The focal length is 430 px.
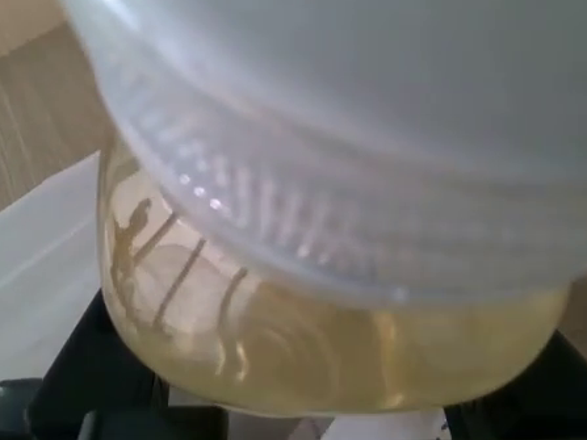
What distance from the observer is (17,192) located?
1.002 ft

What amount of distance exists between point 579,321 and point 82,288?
224 mm

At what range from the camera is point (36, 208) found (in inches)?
7.12

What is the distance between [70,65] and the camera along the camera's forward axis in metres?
0.400

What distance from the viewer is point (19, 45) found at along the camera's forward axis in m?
0.430

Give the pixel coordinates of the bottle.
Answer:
[331,343]

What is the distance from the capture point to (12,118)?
36.2 cm

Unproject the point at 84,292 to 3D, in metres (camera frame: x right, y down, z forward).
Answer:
(-0.095, 0.033, 0.187)

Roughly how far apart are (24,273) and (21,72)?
32.8cm

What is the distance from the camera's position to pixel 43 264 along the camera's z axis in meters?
0.177

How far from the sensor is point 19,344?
17.3 cm

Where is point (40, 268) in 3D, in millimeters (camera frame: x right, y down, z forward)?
(-110, 21, 176)

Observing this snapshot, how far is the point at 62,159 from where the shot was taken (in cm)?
32.0
